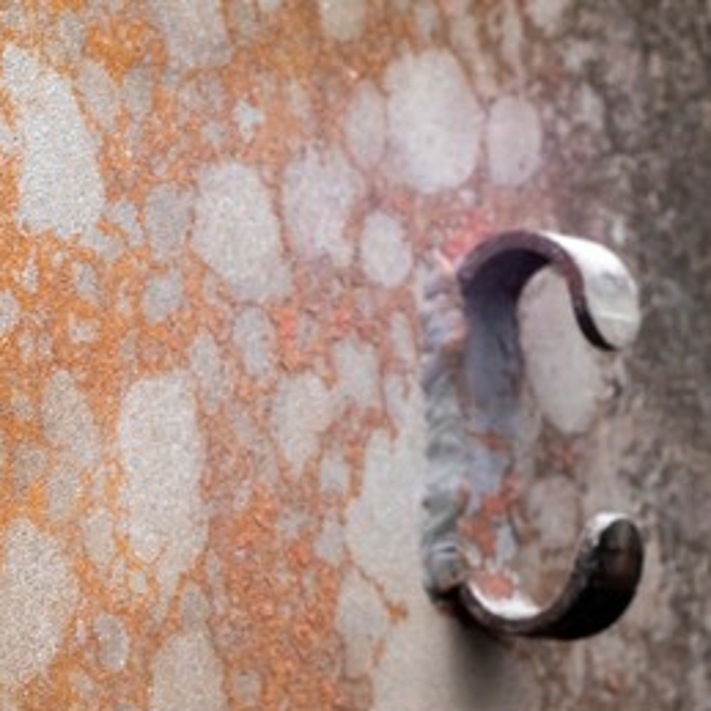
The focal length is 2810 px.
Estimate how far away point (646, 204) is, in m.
0.723
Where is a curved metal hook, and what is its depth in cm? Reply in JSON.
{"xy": [492, 432], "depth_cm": 68.0}
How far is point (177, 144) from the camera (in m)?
0.611
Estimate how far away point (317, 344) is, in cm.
63.9
